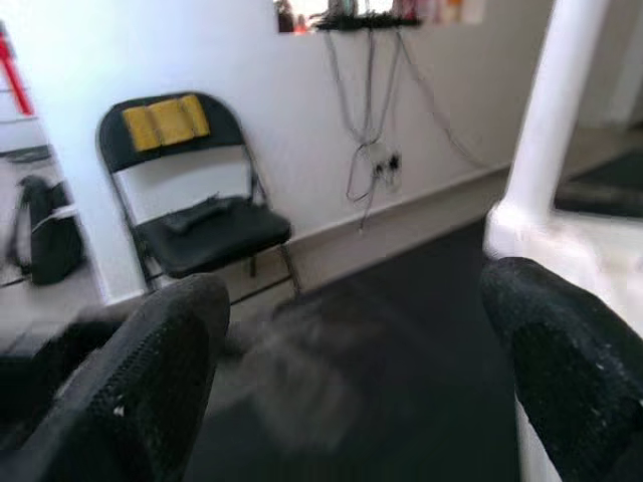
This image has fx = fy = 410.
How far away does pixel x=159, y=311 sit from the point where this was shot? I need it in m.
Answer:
0.077 m
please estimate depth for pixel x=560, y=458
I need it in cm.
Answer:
7.4 cm
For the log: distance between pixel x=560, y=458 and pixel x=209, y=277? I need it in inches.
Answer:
3.2 in
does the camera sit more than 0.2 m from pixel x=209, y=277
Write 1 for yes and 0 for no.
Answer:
0
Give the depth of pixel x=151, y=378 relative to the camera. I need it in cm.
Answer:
6.6 cm
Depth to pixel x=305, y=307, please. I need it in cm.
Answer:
38.6 cm
